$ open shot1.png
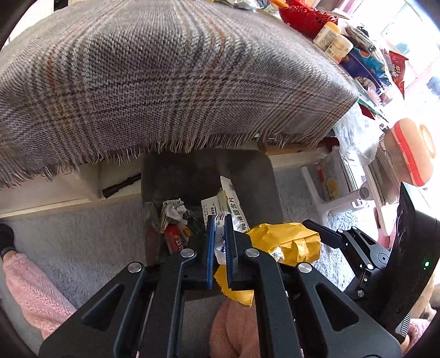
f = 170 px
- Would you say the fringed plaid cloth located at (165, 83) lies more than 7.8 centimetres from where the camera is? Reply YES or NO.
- YES.
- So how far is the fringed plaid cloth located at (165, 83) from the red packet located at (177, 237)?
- Around 15.1 centimetres, point to point.
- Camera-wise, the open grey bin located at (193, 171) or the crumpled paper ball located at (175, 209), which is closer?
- The crumpled paper ball is the nearer one.
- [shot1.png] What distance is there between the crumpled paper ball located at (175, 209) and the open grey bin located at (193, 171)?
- Approximately 5.6 centimetres.
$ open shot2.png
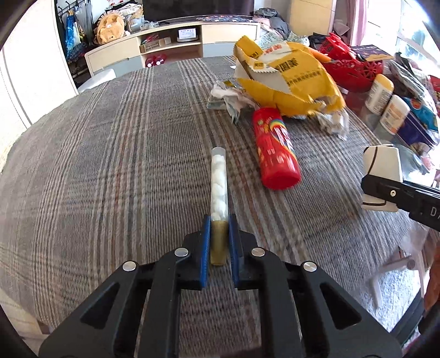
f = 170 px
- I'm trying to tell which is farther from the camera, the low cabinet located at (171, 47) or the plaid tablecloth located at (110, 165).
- The low cabinet, by depth.
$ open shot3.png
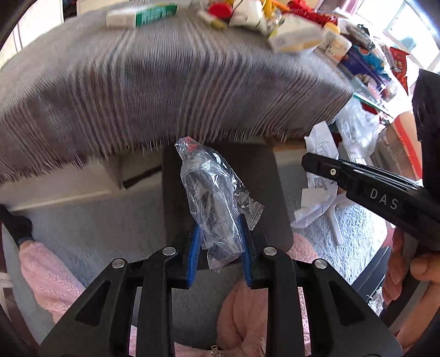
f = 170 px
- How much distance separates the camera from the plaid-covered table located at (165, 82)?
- I'd estimate 13.5 centimetres.
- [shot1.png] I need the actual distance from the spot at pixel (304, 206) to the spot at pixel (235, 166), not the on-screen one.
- Approximately 43.4 centimetres.
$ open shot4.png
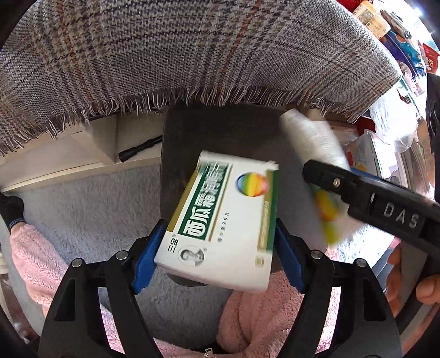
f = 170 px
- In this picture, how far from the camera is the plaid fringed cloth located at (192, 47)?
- Depth: 9.3 centimetres.
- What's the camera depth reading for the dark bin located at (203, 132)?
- 16.4 centimetres.
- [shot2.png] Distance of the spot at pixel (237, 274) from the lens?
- The depth is 6.5 centimetres.
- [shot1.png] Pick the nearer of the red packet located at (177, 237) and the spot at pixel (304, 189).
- Looks like the red packet located at (177, 237).
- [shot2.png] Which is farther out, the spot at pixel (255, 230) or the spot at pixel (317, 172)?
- The spot at pixel (317, 172) is more distant.
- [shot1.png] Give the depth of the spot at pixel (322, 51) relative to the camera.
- 22.4 centimetres from the camera.
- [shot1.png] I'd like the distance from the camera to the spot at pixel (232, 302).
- Around 30.6 centimetres.
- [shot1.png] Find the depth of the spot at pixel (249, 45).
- It's about 9.9 centimetres away.
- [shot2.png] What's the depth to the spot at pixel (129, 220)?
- The depth is 12.6 centimetres.
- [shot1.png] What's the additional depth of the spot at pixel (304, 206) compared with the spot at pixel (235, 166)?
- Looks like 30.9 centimetres.
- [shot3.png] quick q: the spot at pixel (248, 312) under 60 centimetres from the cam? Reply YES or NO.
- YES.
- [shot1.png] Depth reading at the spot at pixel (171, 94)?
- Roughly 12.0 centimetres.
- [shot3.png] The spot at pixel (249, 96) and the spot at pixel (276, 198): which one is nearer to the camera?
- Looks like the spot at pixel (249, 96).
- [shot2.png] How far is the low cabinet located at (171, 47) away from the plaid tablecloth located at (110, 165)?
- About 139.1 centimetres apart.
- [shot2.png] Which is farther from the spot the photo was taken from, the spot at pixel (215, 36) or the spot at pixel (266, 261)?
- The spot at pixel (215, 36) is the farther one.
